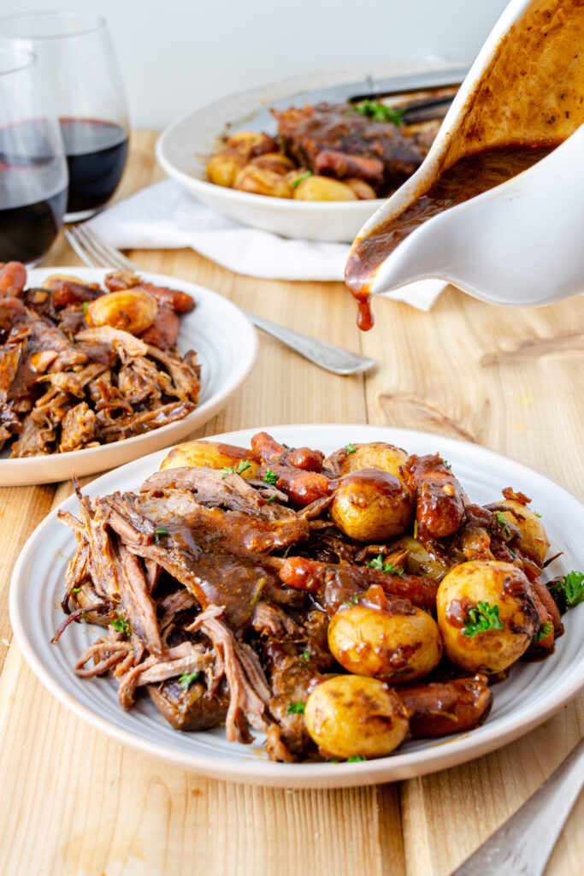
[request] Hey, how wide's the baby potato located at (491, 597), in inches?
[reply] about 1.7 inches
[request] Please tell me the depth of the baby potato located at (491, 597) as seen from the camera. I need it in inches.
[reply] about 23.4 inches
